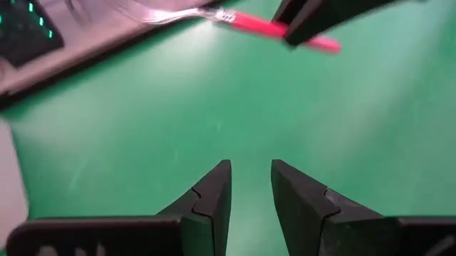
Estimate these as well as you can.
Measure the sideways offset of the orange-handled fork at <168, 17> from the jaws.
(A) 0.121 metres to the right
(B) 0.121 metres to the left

B

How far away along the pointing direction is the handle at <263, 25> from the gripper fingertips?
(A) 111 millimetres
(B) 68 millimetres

B

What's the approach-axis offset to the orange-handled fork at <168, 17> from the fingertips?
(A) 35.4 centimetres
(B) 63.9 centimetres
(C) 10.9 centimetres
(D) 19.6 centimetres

A

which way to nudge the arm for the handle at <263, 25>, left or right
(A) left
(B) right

B

